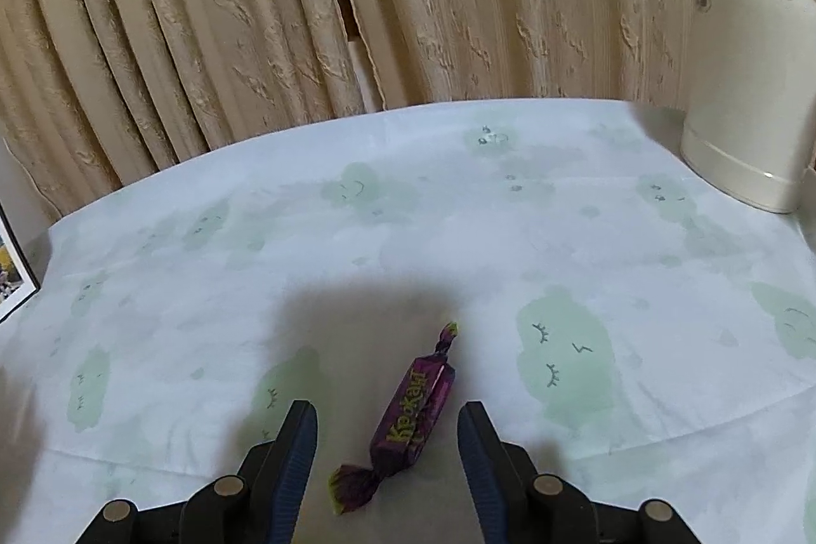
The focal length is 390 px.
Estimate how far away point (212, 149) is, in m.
0.71
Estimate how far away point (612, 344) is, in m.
0.15
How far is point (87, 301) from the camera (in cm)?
26.7
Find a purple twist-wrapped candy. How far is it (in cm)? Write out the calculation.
Location: (409, 420)
Edge pixels: (385, 410), (427, 439)
Span in pixels = √((427 − 385)² + (439 − 410)²) = 51 px
Actual span ≈ 1.9 cm
Depth = focal length × actual span ÷ span in pixels = 390 × 1.9 ÷ 51 = 14.5 cm
